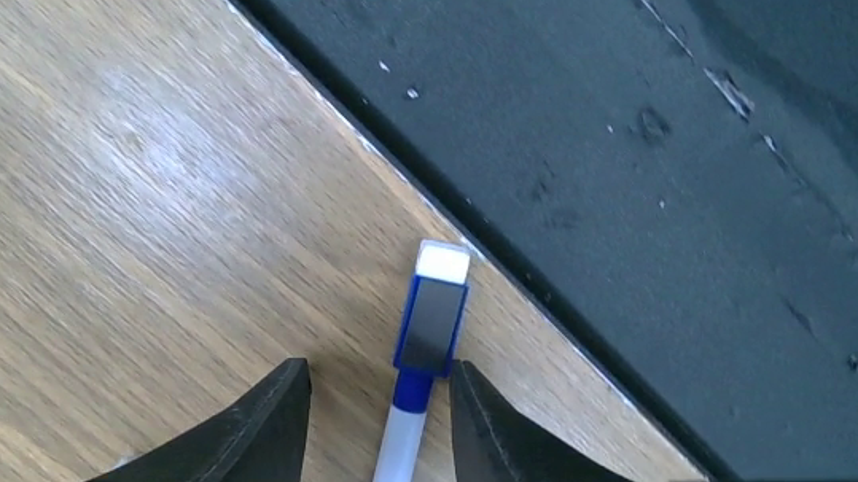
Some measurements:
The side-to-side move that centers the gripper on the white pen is 0.012 metres to the right.
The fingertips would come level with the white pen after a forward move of 0.007 metres.
